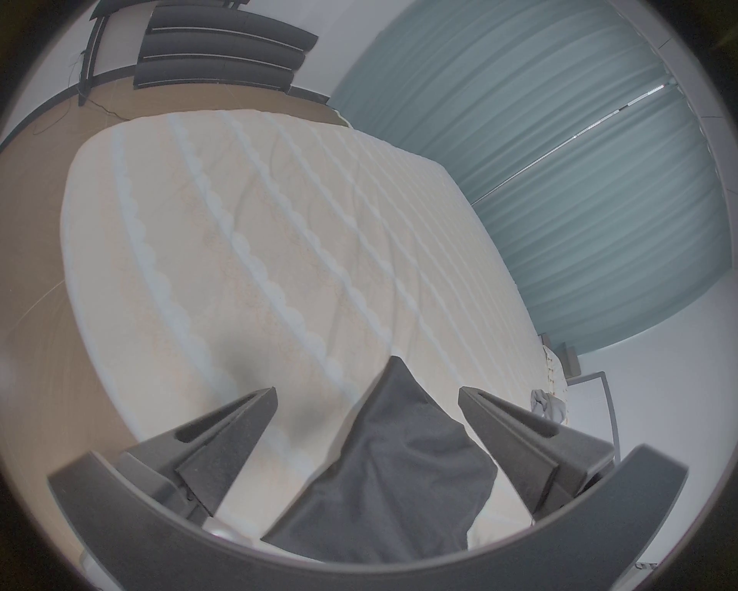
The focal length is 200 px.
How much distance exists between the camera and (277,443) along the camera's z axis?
0.407 ft

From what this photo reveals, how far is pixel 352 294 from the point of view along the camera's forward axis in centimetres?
22.8

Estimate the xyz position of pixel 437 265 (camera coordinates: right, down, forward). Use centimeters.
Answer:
(14.3, -6.4, 40.0)

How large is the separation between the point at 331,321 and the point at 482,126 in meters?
1.68

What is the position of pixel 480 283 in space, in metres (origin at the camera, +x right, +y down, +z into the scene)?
(0.341, -0.038, 0.557)

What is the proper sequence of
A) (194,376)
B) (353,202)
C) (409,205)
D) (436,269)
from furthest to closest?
(409,205) > (436,269) > (353,202) > (194,376)

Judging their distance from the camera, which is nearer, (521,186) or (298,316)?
(298,316)

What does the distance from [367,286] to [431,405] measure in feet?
0.56

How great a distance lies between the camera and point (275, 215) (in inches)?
7.85

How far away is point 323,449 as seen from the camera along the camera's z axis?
14.4 centimetres

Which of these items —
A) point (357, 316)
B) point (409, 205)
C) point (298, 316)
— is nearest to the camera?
point (298, 316)

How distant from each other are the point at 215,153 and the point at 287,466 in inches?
12.71

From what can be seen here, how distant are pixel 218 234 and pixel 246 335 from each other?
0.10 m

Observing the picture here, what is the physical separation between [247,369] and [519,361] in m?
0.81

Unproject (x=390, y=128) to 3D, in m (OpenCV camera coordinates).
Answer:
(0.184, -1.374, 1.334)

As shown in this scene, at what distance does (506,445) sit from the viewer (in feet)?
0.17

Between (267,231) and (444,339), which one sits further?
(444,339)

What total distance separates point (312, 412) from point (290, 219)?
7.84 inches

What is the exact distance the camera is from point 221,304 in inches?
5.37

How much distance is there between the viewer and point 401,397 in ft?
0.66

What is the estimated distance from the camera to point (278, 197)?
0.689ft

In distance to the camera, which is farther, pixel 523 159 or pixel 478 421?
pixel 523 159

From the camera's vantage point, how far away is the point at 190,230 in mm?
134
